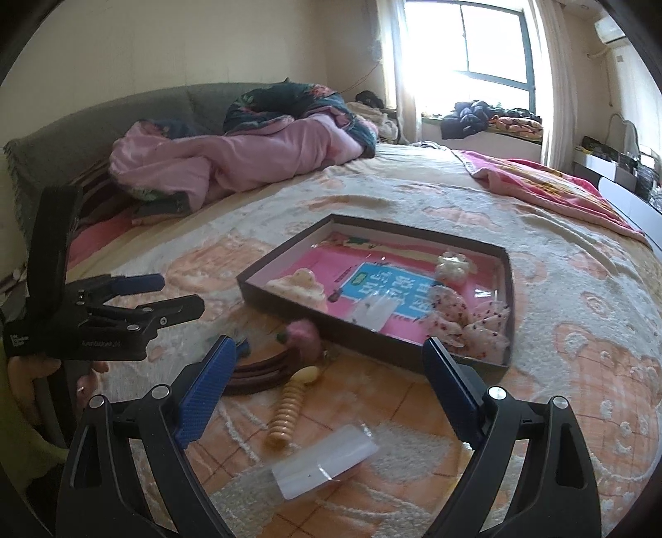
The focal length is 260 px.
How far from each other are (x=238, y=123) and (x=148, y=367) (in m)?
1.14

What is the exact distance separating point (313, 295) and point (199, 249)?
31.6 centimetres

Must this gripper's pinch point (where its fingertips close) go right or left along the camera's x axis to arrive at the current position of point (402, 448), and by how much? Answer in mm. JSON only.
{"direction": "right", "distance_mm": 53}

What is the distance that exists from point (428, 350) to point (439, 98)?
10.808 ft

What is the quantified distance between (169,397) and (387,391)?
177 mm

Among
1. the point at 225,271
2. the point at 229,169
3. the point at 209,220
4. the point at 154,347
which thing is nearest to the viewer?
the point at 154,347

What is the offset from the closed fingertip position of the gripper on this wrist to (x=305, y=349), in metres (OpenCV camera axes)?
(-0.021, 0.030, 0.085)

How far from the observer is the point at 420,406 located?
0.18m

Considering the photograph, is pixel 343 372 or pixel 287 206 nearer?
pixel 343 372

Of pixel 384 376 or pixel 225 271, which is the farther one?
pixel 225 271

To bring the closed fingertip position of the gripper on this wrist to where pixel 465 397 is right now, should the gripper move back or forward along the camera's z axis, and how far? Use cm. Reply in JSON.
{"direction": "back", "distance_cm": 6.2}

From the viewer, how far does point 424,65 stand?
2.16 meters

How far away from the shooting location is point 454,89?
2194 millimetres

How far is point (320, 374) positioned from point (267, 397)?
0.05 meters

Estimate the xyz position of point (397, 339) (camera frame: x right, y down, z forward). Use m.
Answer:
(0.056, 0.054, 0.195)

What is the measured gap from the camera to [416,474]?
12.4cm

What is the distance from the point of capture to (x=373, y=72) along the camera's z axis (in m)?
2.09

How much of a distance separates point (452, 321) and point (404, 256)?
16.5 centimetres

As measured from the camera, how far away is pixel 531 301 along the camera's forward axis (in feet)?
0.85

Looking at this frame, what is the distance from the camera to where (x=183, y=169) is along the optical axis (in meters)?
0.65

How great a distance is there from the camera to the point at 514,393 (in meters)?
0.17

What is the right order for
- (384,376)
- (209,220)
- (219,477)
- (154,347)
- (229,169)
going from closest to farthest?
1. (219,477)
2. (384,376)
3. (154,347)
4. (209,220)
5. (229,169)

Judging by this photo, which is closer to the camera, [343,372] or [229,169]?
[343,372]

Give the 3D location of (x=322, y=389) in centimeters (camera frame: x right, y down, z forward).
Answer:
(-0.5, 10.0, 20.1)

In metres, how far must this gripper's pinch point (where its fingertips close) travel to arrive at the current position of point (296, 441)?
0.10

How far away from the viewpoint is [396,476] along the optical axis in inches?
4.94

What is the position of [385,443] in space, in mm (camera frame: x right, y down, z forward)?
(42, 125, 151)
